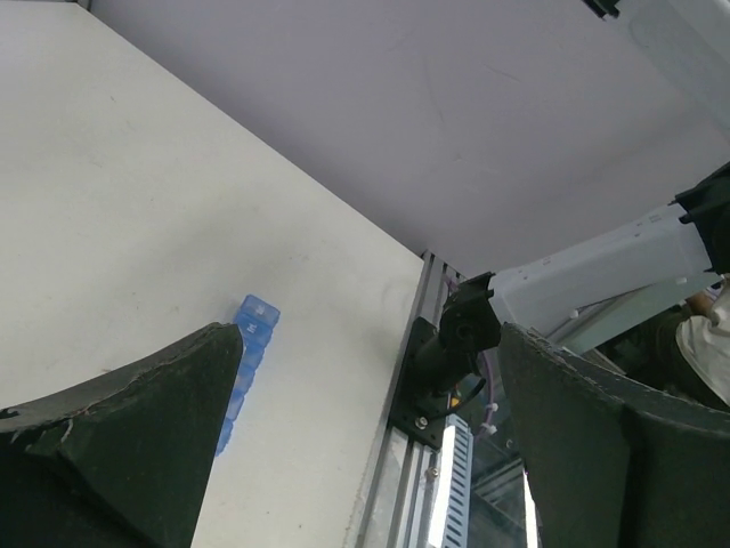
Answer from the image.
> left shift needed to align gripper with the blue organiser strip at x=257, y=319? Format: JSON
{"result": true}
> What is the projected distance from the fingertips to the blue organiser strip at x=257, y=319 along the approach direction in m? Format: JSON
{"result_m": 0.169}
